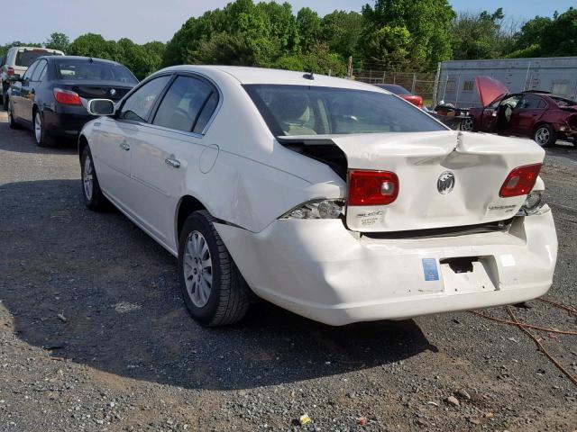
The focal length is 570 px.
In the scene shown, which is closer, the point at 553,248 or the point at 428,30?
the point at 553,248

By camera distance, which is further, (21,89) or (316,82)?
(21,89)

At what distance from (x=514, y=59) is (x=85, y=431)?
28877 mm

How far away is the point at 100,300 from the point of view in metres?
3.85

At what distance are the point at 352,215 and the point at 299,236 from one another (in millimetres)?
282

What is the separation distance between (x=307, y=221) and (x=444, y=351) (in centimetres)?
132

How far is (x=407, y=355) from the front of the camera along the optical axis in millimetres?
3322

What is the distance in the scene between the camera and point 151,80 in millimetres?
4875

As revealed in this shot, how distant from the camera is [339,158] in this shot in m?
2.89

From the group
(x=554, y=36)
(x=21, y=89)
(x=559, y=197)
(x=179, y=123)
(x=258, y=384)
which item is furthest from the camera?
(x=554, y=36)

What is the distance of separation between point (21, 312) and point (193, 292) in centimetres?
109

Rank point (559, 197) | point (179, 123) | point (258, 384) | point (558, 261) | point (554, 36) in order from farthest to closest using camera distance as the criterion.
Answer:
point (554, 36) > point (559, 197) > point (558, 261) > point (179, 123) > point (258, 384)

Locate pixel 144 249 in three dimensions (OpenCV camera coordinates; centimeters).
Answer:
(-125, 29, 495)

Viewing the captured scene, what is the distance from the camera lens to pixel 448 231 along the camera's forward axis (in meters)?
3.12

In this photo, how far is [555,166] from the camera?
11812 millimetres

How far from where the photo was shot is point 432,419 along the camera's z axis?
2697mm

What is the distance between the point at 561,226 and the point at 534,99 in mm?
10369

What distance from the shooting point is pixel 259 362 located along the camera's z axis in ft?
10.3

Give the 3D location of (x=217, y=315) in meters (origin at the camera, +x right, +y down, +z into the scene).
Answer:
(-0.41, 0.58, 3.32)

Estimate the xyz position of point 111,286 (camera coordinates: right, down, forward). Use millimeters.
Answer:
(-1272, 508, 4086)

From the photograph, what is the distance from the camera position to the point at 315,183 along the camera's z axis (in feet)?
9.04

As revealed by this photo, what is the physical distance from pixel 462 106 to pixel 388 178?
96.2 feet
